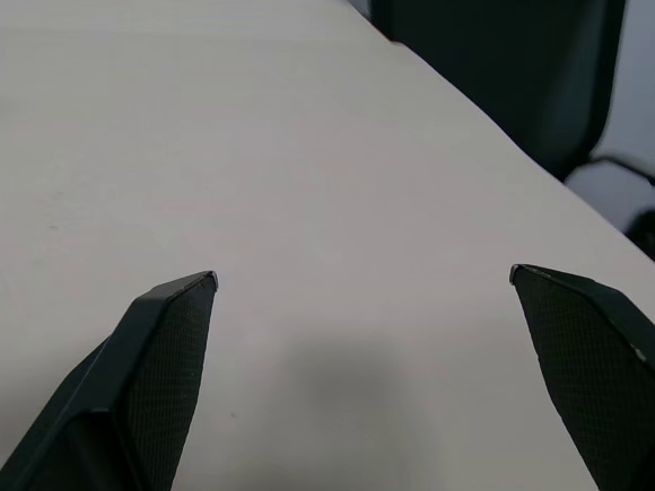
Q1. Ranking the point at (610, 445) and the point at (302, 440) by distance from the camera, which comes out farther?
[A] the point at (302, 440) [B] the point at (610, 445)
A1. A

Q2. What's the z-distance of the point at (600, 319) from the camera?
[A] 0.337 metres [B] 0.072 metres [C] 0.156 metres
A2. B

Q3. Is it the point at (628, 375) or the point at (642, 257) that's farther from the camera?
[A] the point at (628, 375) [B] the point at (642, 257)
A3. B

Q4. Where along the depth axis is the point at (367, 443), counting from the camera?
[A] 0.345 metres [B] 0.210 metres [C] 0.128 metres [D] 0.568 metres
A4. C

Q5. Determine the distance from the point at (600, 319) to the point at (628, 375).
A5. 0.009 metres

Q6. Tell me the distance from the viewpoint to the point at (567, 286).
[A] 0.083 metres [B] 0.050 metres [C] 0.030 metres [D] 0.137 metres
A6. A

